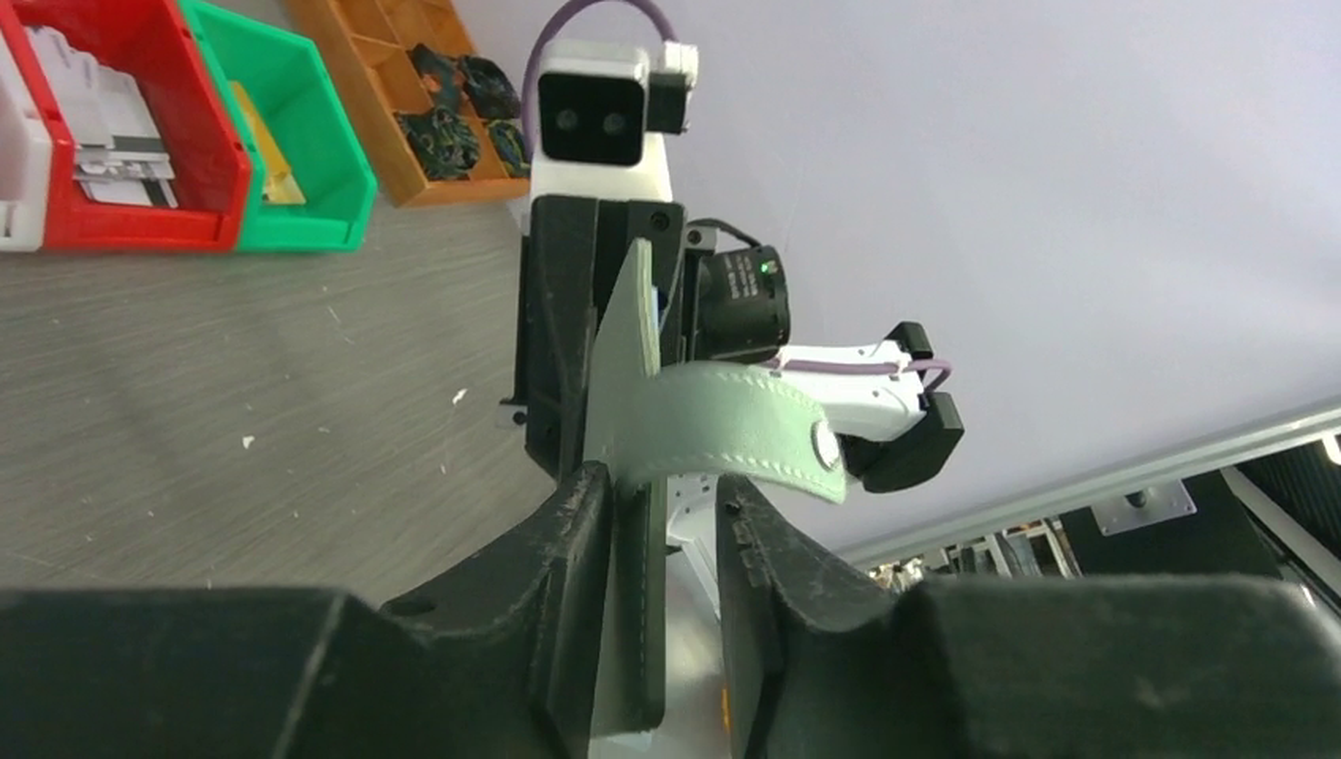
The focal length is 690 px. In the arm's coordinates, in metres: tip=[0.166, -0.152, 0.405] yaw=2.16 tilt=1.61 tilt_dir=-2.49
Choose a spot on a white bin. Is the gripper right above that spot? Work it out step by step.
White bin: at (30, 220)
Going straight down, the gripper lands at: (658, 465)
Gap right in the picture ≈ -0.125 m
Gap up in the picture ≈ 0.245 m
Picture right, in the arm's axes = (cos(yaw), sin(yaw)) = (cos(2.16), sin(2.16)) = (-0.556, 0.831)
Picture up, in the arm's axes = (-sin(yaw), cos(yaw)) = (-0.831, -0.556)
Move = gap right × picture right + gap up × picture up = -0.125 × (-0.556, 0.831) + 0.245 × (-0.831, -0.556) = (-0.134, -0.240) m
Goal = tip + move = (0.166, -0.152) + (-0.134, -0.240) = (0.032, -0.392) m
Distance to move = √((-0.134)² + (-0.240)²) = 0.275 m
Lined up (within 0.02 m)? 0.275 ≥ 0.02, so no
